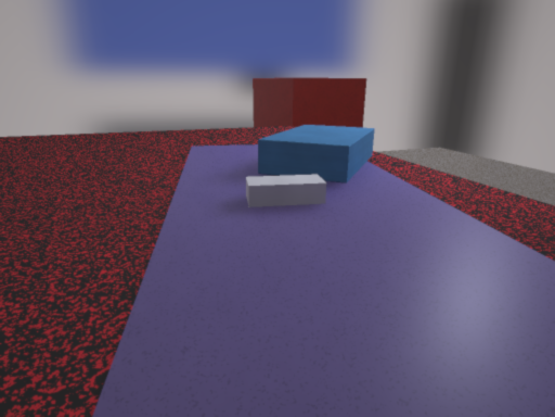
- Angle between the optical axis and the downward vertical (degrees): 71
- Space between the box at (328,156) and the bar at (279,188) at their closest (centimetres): 4.9
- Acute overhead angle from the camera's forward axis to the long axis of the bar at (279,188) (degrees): 81
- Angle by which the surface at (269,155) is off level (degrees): 90
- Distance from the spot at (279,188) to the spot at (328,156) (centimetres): 10.0
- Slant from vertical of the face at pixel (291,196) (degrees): 0
